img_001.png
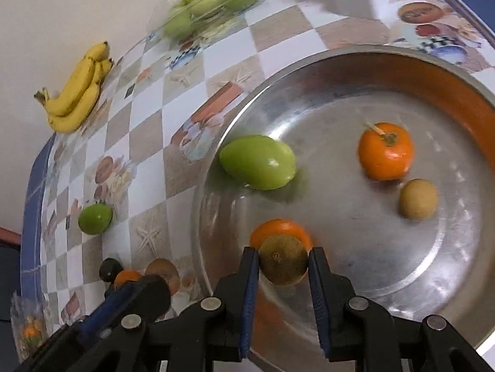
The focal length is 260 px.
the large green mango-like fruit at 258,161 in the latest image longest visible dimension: 5.7cm
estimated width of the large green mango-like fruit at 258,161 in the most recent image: 3.7cm
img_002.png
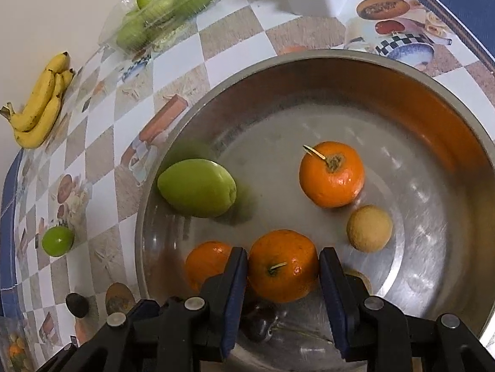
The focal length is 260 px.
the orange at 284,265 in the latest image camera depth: 11.6cm
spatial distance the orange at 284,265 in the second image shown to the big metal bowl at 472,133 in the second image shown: 12.2cm
